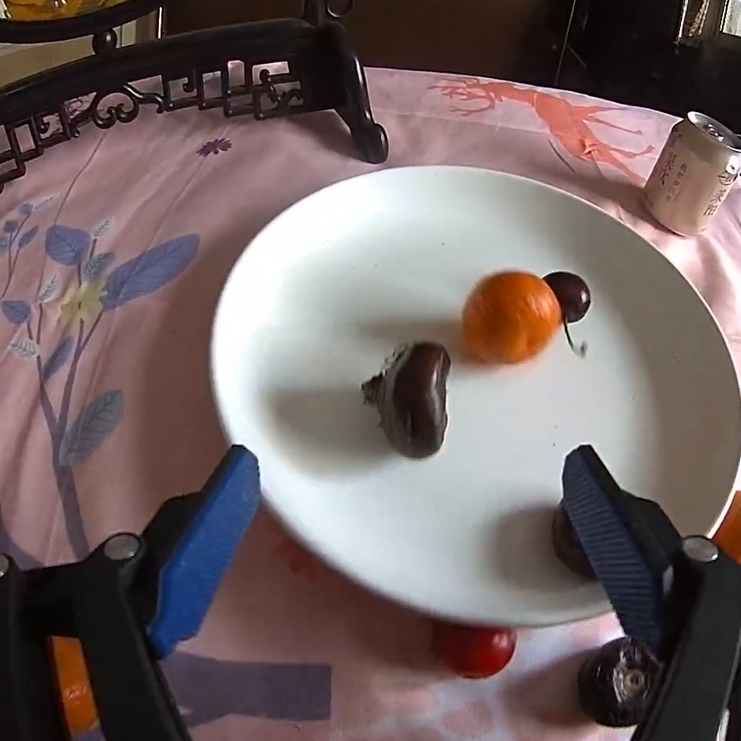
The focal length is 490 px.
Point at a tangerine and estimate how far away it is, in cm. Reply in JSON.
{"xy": [512, 314], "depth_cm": 20.7}
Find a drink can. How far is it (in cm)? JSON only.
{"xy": [696, 171], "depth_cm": 30.8}
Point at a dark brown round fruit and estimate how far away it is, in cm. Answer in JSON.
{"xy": [617, 682], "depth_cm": 13.1}
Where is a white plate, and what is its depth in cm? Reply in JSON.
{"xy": [367, 267], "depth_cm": 26.5}
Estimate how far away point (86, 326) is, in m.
0.217
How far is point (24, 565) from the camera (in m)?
0.138
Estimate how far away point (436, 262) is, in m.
0.276
